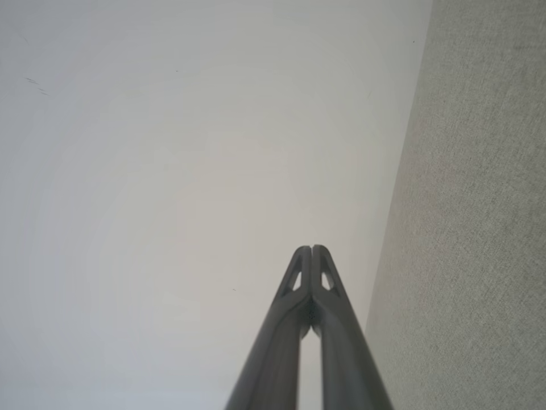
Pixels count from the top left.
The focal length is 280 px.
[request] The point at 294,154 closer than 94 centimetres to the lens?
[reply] yes
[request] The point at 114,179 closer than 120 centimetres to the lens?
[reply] yes
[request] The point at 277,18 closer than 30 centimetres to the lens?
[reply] no
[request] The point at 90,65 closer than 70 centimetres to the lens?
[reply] yes
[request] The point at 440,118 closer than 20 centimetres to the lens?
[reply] no
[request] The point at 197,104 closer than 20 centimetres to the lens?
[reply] no
